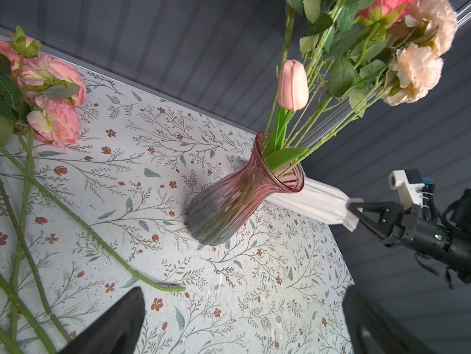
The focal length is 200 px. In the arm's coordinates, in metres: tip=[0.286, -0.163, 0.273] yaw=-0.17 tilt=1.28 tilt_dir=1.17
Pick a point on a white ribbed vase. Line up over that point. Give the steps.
White ribbed vase: pixel (308, 201)
Spot straight below the gripper: (112, 350)
Offset right in the image ≈ 0.256 m
Offset up in the image ≈ 0.232 m
Image right, in the arm's axes = (cos(yaw), sin(yaw)) = (cos(-0.17), sin(-0.17)) = (0.986, -0.169)
Image up, in the arm's axes = (-sin(yaw), cos(yaw)) = (0.169, 0.986)
Move = offset right × image right + offset up × image up = 0.256 × (0.986, -0.169) + 0.232 × (0.169, 0.986) = (0.292, 0.185) m
New position = tip + move = (0.286, -0.163) + (0.292, 0.185) = (0.578, 0.022) m
Distance to move = √(0.292² + 0.185²) = 0.346 m
Lined up before the move (within 0.02 m)? 0.346 ≥ 0.02, so no
